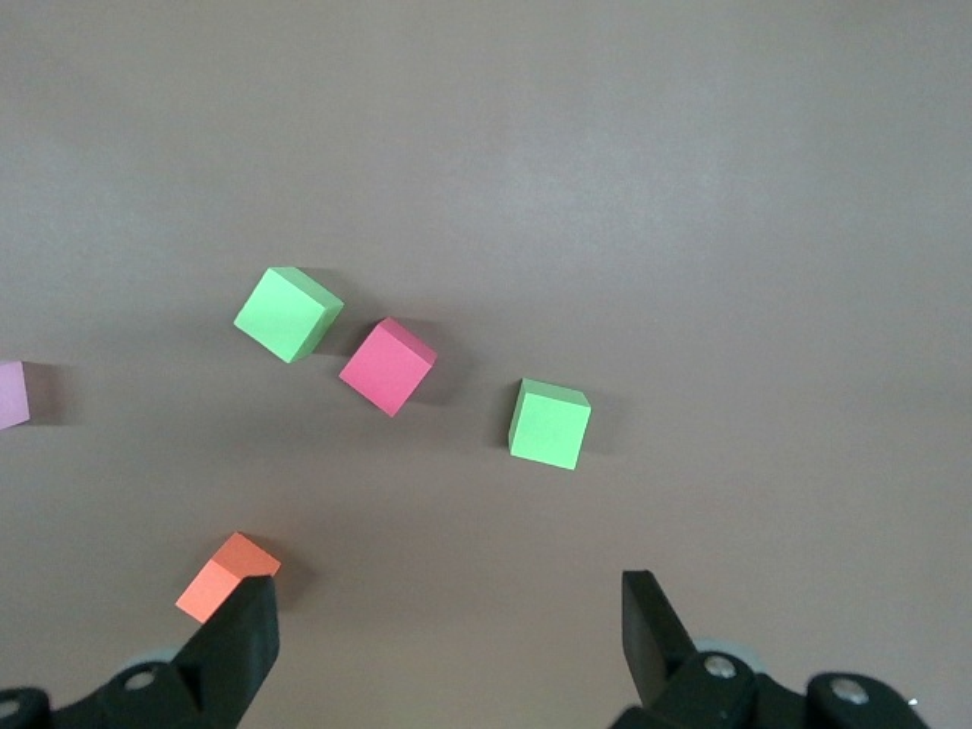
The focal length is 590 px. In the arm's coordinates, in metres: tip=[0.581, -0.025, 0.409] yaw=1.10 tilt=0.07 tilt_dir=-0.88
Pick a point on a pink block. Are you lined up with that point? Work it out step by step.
Pink block: at (392, 360)
Going straight down, the gripper lands at: (486, 351)
Gap right in the image ≈ -0.079 m
Gap up in the image ≈ 0.003 m
Image right, in the arm's axes = (cos(yaw), sin(yaw)) = (cos(1.10), sin(1.10)) = (0.454, 0.891)
Image up, in the arm's axes = (-sin(yaw), cos(yaw)) = (-0.891, 0.454)
Move = gap right · image right + gap up · image up = -0.079 · (0.454, 0.891) + 0.003 · (-0.891, 0.454) = (-0.039, -0.069) m
Target = tip + move = (0.581, -0.025) + (-0.039, -0.069) = (0.542, -0.094) m
Distance to move = √((-0.039)² + (-0.069)²) = 0.079 m
Lined up (within 0.02 m)? 0.079 ≥ 0.02, so no
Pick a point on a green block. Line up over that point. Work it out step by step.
Green block: at (552, 413)
Going straight down, the gripper lands at: (486, 351)
Gap right in the image ≈ 0.058 m
Gap up in the image ≈ -0.047 m
Image right, in the arm's axes = (cos(yaw), sin(yaw)) = (cos(1.10), sin(1.10)) = (0.454, 0.891)
Image up, in the arm's axes = (-sin(yaw), cos(yaw)) = (-0.891, 0.454)
Move = gap right · image right + gap up · image up = 0.058 · (0.454, 0.891) + (-0.047) · (-0.891, 0.454) = (0.068, 0.030) m
Target = tip + move = (0.581, -0.025) + (0.068, 0.030) = (0.649, 0.005) m
Distance to move = √(0.068² + 0.030²) = 0.074 m
Lined up already (within 0.02 m)? 0.074 ≥ 0.02, so no
